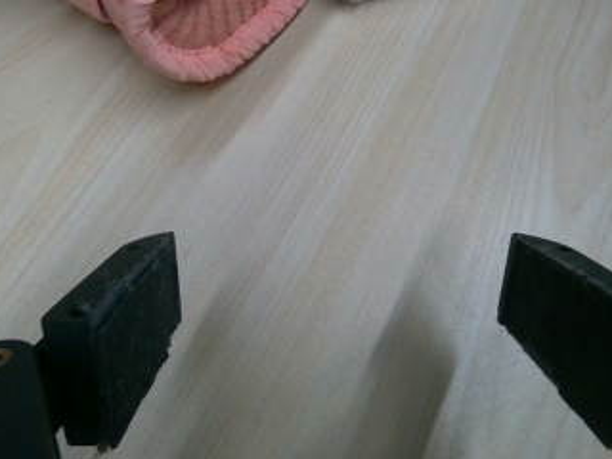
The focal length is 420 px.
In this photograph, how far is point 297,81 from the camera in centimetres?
15.0

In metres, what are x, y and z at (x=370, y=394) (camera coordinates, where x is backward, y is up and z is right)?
(-0.111, -0.044, 0.017)

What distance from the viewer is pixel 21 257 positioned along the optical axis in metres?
0.119

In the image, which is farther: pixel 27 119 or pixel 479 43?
pixel 479 43

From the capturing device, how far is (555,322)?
0.079 meters

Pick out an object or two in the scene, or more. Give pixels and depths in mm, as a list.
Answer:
- coral glove (205, 33): 132 mm

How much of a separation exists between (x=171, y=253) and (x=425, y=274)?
0.075 metres

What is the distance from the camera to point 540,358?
83 mm

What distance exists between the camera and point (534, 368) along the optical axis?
0.383 ft

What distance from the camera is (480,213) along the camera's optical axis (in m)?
0.134

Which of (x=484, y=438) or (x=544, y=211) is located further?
(x=544, y=211)

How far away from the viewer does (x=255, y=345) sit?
0.114 meters

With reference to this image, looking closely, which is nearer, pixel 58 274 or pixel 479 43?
pixel 58 274

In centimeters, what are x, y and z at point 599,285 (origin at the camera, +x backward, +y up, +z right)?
(-6.9, -0.9, 4.9)

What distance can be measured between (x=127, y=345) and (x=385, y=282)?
0.252ft

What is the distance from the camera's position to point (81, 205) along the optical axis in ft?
0.415

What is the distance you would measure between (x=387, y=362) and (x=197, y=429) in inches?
2.09

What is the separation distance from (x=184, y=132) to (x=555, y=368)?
0.400 feet
